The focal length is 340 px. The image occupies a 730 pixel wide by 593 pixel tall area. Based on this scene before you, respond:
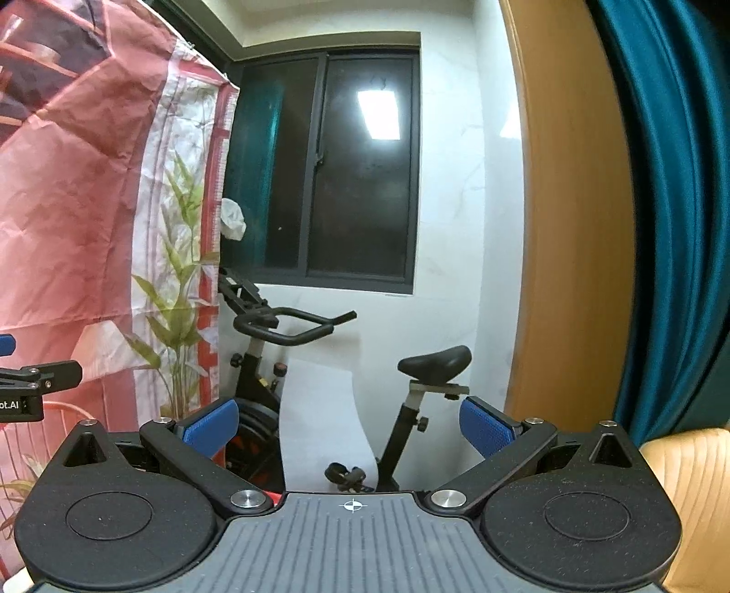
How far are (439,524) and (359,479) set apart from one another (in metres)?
0.99

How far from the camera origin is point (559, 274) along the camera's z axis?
66.9 cm

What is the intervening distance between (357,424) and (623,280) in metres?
1.02

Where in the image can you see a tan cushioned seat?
[689,479]

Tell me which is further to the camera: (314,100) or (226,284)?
(314,100)

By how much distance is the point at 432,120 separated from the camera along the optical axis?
48.54 inches

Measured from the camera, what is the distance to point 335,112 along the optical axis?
1.45 m

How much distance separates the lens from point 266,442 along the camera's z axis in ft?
3.81

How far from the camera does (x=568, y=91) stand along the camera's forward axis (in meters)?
0.59

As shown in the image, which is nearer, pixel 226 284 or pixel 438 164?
pixel 226 284

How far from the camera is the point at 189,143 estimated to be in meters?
0.78

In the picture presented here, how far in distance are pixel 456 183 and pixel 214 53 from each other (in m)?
1.52

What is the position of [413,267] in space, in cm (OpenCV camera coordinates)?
(26.4, -21.3, 140.2)

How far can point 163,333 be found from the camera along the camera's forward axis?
0.79 m

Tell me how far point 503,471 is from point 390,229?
1456 mm

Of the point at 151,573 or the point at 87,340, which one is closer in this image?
the point at 151,573

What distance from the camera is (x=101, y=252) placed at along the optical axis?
21.96 inches

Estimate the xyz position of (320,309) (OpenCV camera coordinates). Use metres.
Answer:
(-0.126, -0.037, 1.403)
